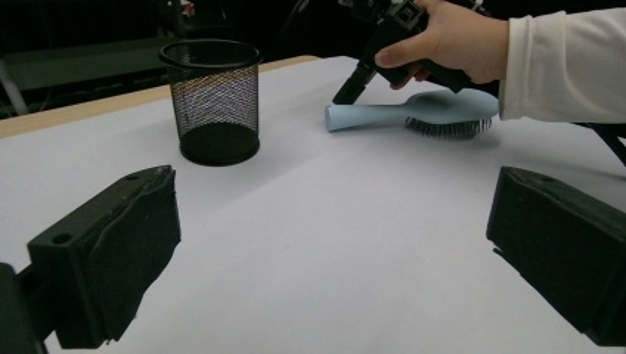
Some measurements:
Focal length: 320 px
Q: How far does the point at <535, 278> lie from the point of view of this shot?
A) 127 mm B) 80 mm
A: B
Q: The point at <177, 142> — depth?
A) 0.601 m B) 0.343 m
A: B
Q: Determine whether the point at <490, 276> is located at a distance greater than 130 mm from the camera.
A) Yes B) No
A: A
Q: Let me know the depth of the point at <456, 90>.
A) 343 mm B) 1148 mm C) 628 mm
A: A
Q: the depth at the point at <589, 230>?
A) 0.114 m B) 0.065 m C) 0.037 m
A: B
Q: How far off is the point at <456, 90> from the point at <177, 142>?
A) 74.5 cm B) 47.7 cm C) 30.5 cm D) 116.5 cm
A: C
